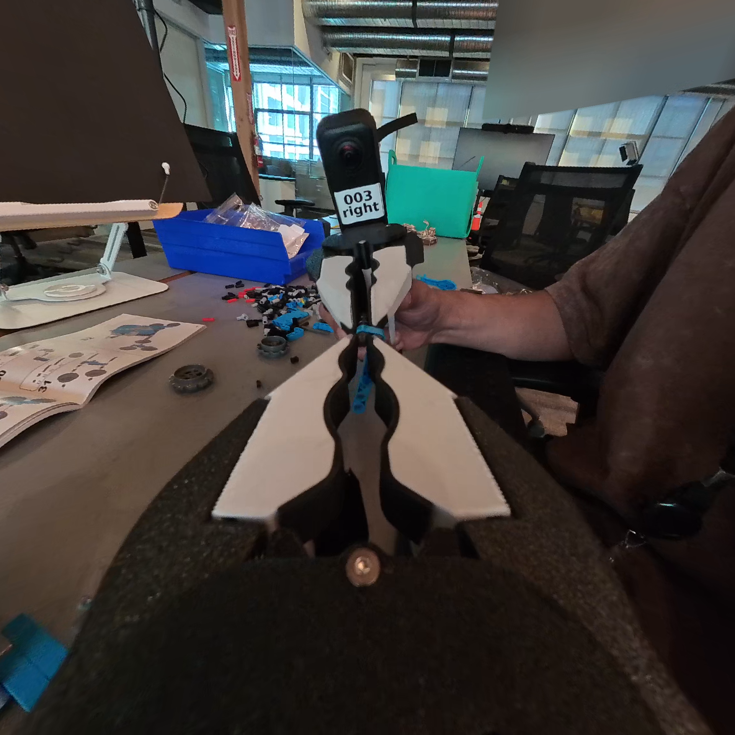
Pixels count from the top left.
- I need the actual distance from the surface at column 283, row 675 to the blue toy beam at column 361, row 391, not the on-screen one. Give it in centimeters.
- 11.9 cm
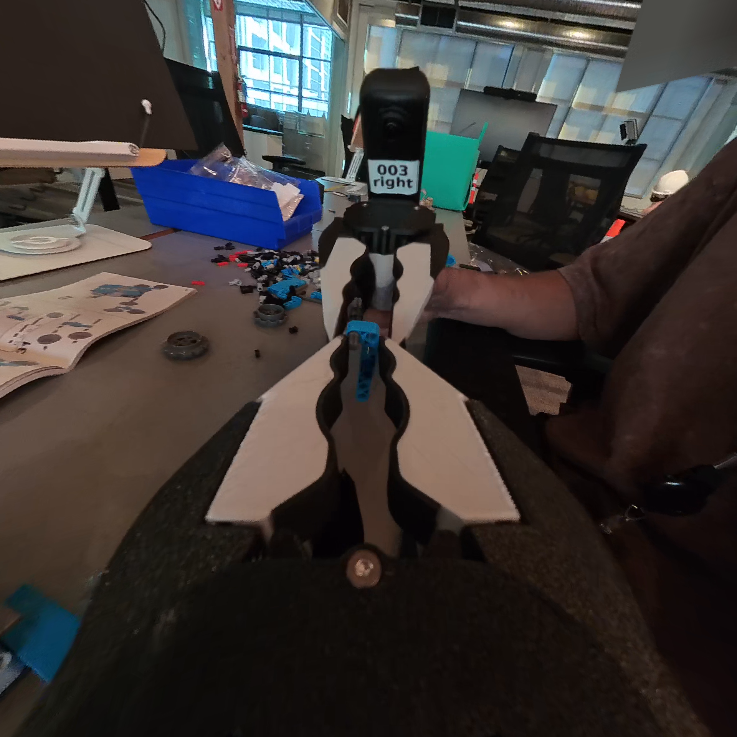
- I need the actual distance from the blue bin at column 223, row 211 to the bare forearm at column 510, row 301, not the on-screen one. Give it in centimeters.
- 51.4 cm
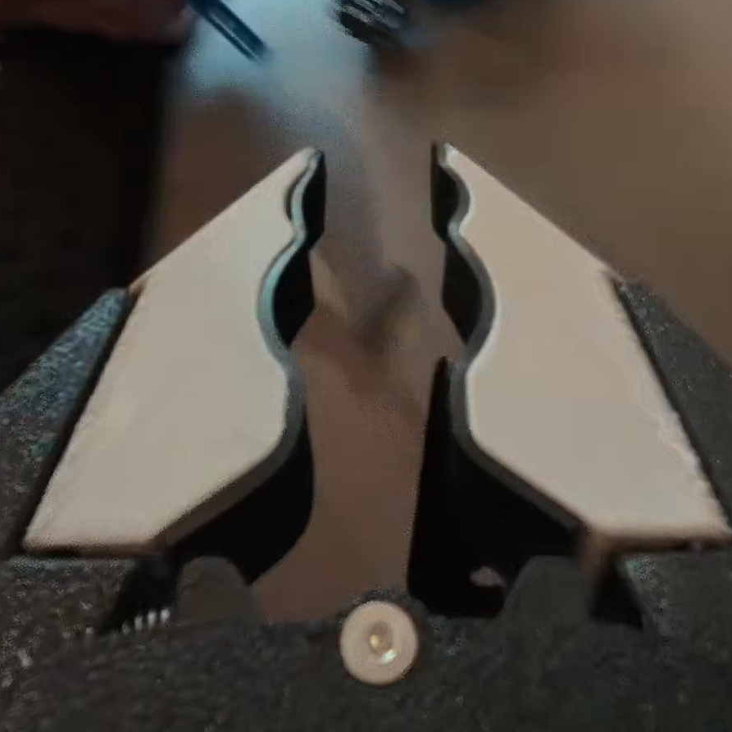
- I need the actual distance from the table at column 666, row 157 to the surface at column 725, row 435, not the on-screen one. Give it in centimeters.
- 19.5 cm
